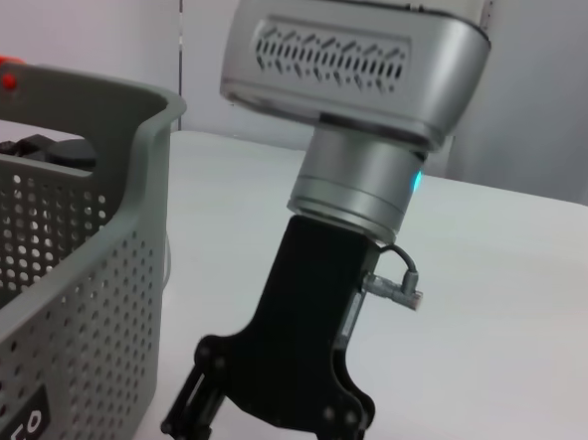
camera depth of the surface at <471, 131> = 0.866 metres
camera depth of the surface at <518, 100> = 0.846 metres
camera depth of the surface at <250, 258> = 0.572 metres
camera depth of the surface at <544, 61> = 0.823 metres
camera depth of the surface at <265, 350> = 0.246 metres
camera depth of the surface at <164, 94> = 0.328 metres
